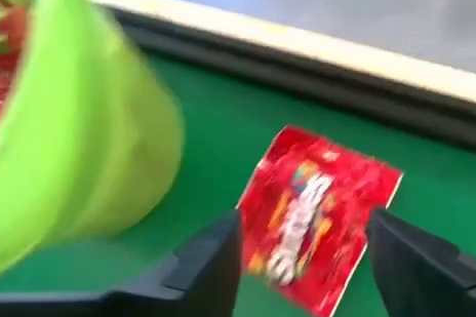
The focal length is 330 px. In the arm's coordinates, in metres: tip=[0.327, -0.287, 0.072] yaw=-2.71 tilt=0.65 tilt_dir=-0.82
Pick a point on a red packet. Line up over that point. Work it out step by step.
Red packet: pixel (317, 219)
Spot straight below the gripper: (327, 234)
Gap right in the picture ≈ -0.004 m
Gap up in the picture ≈ 0.007 m
Picture right, in the arm's axes = (cos(yaw), sin(yaw)) = (cos(-2.71), sin(-2.71)) = (-0.908, -0.418)
Picture up, in the arm's axes = (-sin(yaw), cos(yaw)) = (0.418, -0.908)
Move = gap right × picture right + gap up × picture up = -0.004 × (-0.908, -0.418) + 0.007 × (0.418, -0.908) = (0.007, -0.005) m
New position = tip + move = (0.327, -0.287) + (0.007, -0.005) = (0.334, -0.292) m
Length of the move = √(0.007² + (-0.005)²) = 0.009 m
Lined up already (within 0.02 m)? 0.009 < 0.02, so yes
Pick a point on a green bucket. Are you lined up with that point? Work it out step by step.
Green bucket: pixel (56, 155)
Spot straight below the gripper: (327, 234)
Gap right in the picture ≈ -0.072 m
Gap up in the picture ≈ 0.020 m
Picture right, in the arm's axes = (cos(yaw), sin(yaw)) = (cos(-2.71), sin(-2.71)) = (-0.908, -0.418)
Picture up, in the arm's axes = (-sin(yaw), cos(yaw)) = (0.418, -0.908)
Move = gap right × picture right + gap up × picture up = -0.072 × (-0.908, -0.418) + 0.020 × (0.418, -0.908) = (0.074, 0.012) m
New position = tip + move = (0.327, -0.287) + (0.074, 0.012) = (0.401, -0.275) m
Length of the move = √(0.074² + 0.012²) = 0.075 m
Lined up (within 0.02 m)? 0.075 ≥ 0.02, so no
